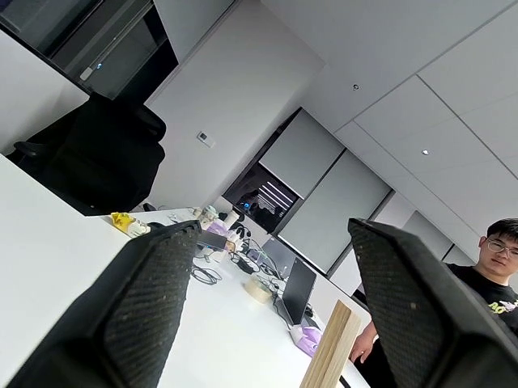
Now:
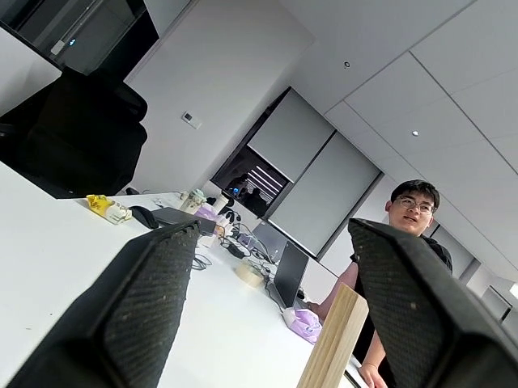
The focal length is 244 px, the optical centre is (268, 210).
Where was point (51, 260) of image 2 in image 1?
[81, 272]
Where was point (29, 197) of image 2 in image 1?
[62, 214]
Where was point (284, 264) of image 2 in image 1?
[292, 280]
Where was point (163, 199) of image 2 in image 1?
[177, 214]
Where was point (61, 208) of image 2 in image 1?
[87, 224]
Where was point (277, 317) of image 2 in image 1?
[284, 333]
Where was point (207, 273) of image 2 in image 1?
[217, 287]
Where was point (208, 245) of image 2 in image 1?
[219, 260]
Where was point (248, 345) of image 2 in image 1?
[255, 359]
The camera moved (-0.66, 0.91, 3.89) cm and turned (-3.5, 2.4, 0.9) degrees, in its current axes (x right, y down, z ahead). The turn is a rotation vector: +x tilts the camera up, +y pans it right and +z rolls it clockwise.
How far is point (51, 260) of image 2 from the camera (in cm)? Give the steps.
In image 1: (81, 272)
Lens distortion: small
Corrected for the turn = (81, 272) rotated by (3.5, -2.4, -0.9) degrees = (68, 261)
Parallax in x = 68 - 51 = 17 px
Pixels from centre = 68 - 268 = -200 px
Depth = (focal length × move right - pixels from centre × move ahead) / parallax = (244 × (-0.66) - (-200) × 3.89) / 17 = (-161.04 - (-778)) / 17 = 616.96 / 17 = 36.3 cm
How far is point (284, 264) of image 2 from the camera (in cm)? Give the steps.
In image 1: (292, 280)
Lens distortion: small
Corrected for the turn = (292, 280) rotated by (3.5, -2.4, -0.9) degrees = (282, 264)
Parallax in x = 282 - 284 = -2 px, too small to triangulate
Estimated depth ≈ 121.2 cm
